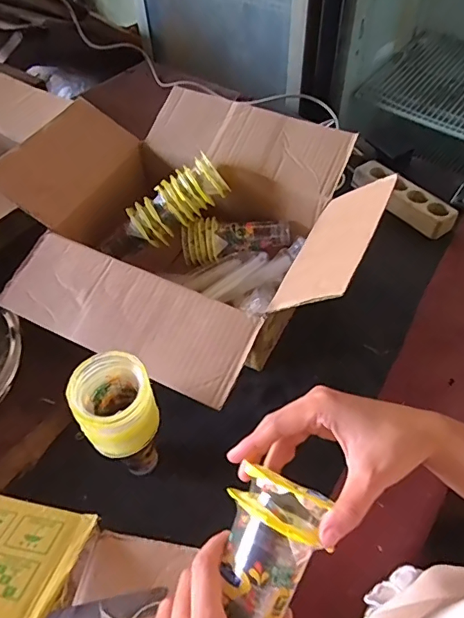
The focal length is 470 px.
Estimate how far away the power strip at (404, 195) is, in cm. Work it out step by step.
Opposite edges: (355, 169), (451, 229)
Real size ≈ 20.2 cm
Apparent size = √((451 − 355)² + (229 − 169)²) = 113 px
Depth = focal length × real size ÷ apparent size = 470 × 20.2 ÷ 113 = 84.0 cm
